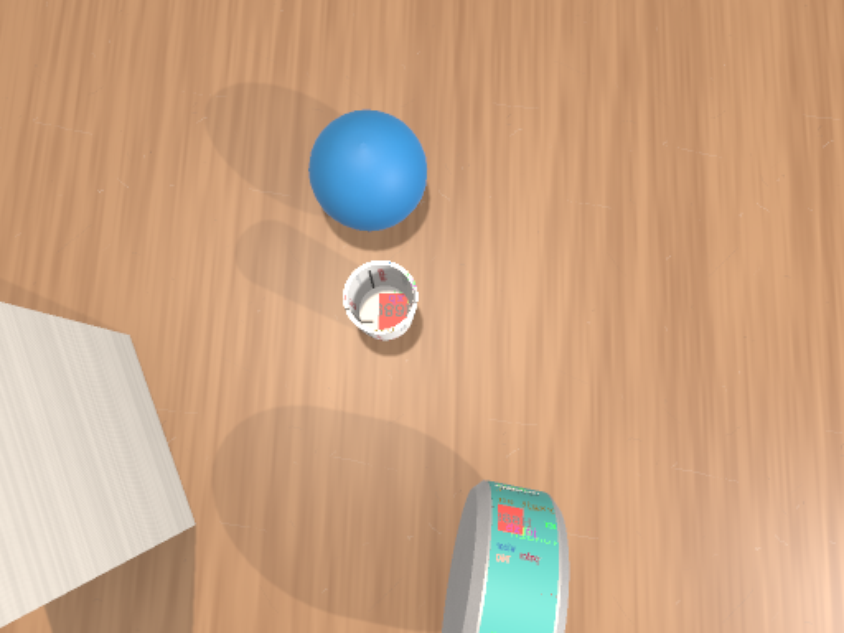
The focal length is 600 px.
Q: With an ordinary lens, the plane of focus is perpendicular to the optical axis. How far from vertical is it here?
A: 81 degrees.
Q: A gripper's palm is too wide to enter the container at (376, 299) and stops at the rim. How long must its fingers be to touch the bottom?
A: 38 millimeters.
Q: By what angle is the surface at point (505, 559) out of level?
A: 30 degrees.
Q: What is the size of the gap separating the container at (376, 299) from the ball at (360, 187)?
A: 20 millimeters.
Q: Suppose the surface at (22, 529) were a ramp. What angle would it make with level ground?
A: 90 degrees.
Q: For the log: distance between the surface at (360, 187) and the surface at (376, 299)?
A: 62 millimeters.
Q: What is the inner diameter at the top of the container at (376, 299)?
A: 29 millimeters.
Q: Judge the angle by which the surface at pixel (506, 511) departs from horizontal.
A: 56 degrees.
